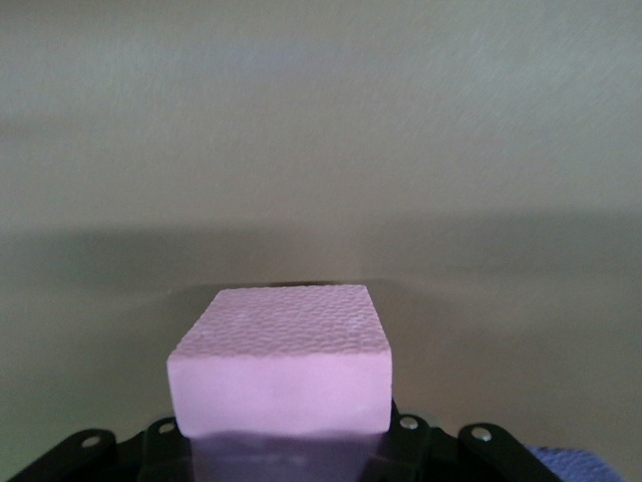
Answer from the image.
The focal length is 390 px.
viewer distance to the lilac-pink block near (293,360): 3.9 inches
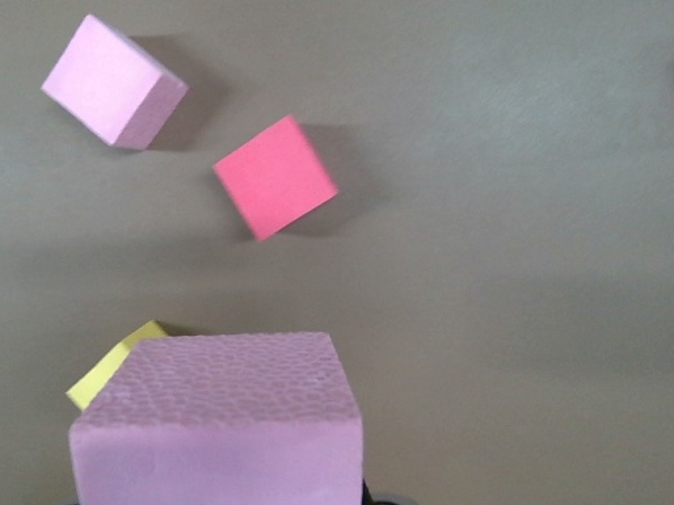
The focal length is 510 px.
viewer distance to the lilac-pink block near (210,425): 3.9 inches
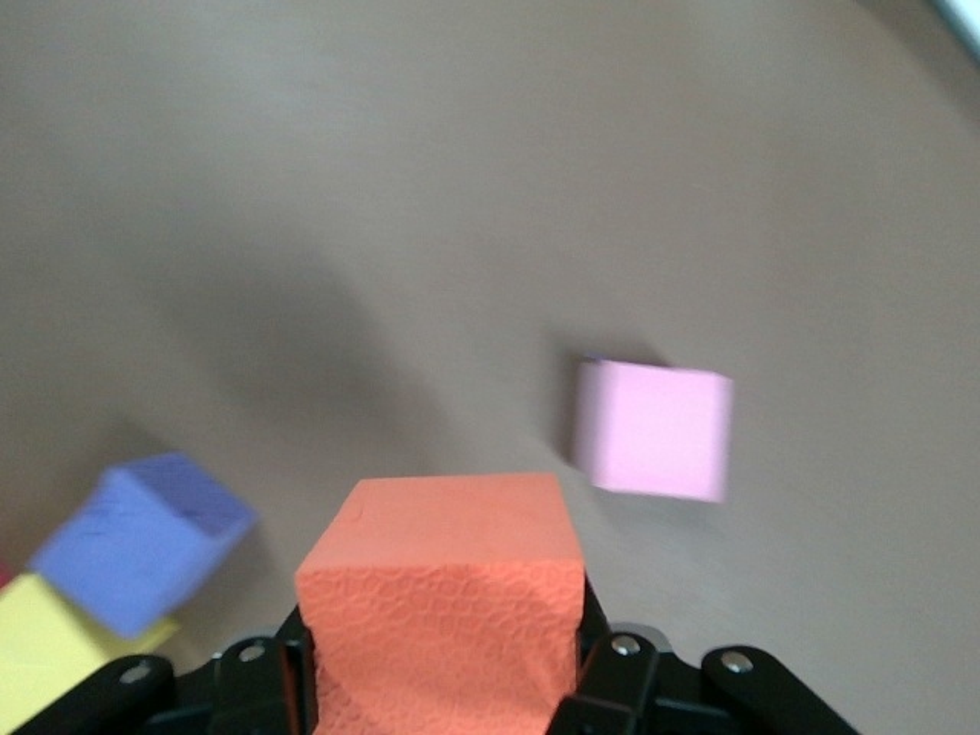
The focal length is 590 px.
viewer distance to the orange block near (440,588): 4.7 inches
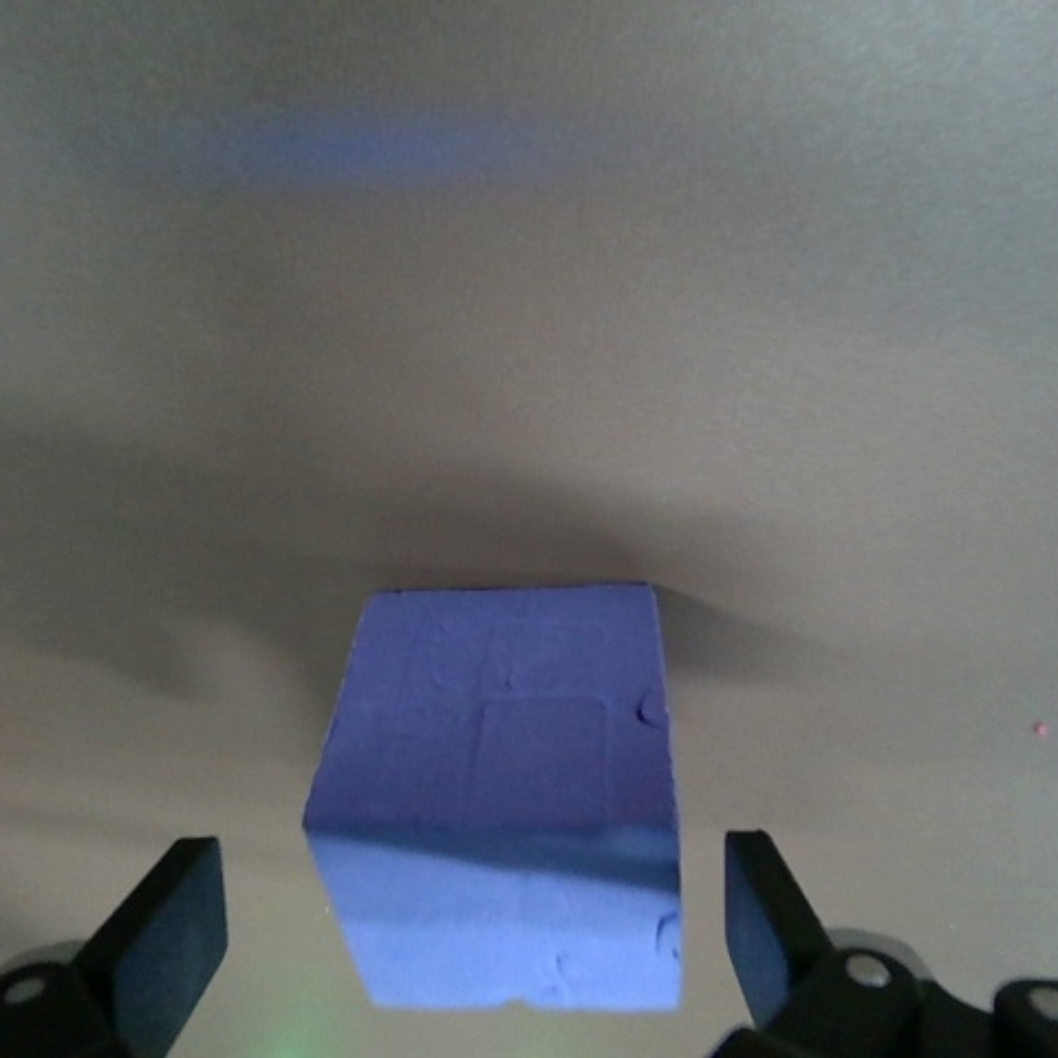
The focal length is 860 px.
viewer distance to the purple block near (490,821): 5.1 inches
